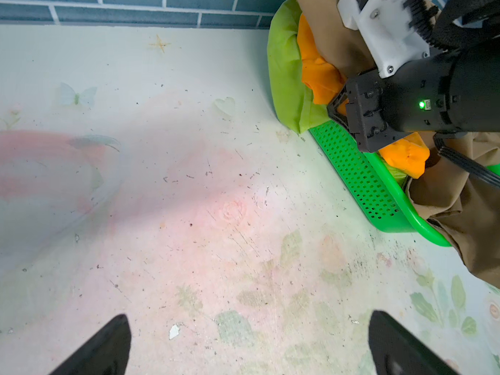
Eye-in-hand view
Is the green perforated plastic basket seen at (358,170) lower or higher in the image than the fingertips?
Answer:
Higher.
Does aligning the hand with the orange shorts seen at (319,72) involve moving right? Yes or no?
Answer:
Yes.
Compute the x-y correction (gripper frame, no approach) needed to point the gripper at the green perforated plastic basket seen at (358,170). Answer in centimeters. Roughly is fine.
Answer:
17 centimeters right, then 6 centimeters down.
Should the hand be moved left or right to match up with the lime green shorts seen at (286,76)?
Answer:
Right.
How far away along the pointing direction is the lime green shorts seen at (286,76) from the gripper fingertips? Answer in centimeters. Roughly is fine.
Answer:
~31 centimeters.
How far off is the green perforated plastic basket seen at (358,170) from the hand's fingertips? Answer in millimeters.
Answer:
~319 millimeters.
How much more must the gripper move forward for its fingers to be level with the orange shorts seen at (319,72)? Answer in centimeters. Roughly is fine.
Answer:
~23 centimeters.
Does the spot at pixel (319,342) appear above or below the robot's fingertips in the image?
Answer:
Below.
